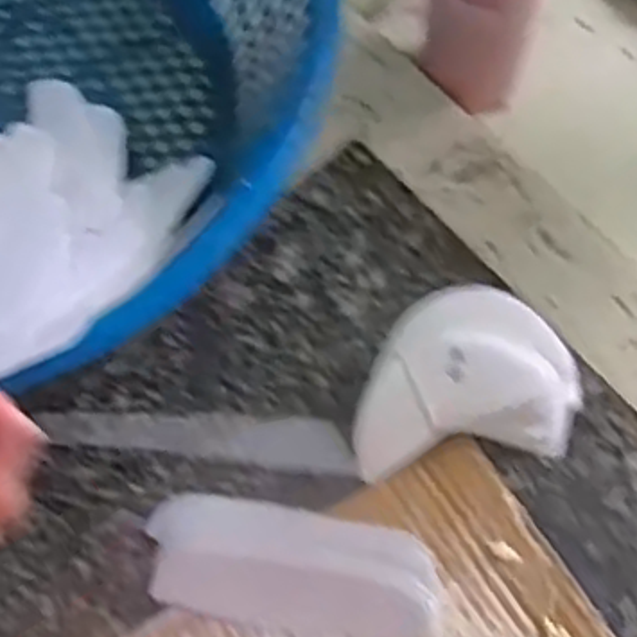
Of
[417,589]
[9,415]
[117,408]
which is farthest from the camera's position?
[117,408]

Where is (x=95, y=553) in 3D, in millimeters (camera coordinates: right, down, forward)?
(-134, 141, 599)

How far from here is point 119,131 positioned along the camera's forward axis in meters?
0.74

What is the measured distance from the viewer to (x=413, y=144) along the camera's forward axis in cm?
74.1

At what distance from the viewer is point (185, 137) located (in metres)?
0.74

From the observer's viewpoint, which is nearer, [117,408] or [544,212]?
[117,408]

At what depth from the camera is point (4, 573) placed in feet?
1.95

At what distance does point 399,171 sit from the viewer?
2.401 ft

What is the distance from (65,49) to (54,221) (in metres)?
0.18

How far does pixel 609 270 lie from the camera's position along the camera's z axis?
700mm

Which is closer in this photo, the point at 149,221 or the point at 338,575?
the point at 338,575

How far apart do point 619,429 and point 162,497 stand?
0.28m

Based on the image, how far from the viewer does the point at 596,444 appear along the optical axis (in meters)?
0.63

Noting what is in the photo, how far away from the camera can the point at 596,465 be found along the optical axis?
0.62 m

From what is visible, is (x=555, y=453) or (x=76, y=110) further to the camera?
(x=76, y=110)

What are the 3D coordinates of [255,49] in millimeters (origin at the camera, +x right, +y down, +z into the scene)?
(-43, -183, 716)

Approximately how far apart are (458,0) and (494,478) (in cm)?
31.6

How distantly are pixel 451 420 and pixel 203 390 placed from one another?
0.16 m

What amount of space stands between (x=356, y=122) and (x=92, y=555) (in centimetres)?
35.1

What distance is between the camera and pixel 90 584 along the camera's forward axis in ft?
1.95

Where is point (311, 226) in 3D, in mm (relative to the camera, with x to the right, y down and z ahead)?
(-5, -61, 695)

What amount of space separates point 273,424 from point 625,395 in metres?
0.23

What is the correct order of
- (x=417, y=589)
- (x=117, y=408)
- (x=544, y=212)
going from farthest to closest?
(x=544, y=212)
(x=117, y=408)
(x=417, y=589)
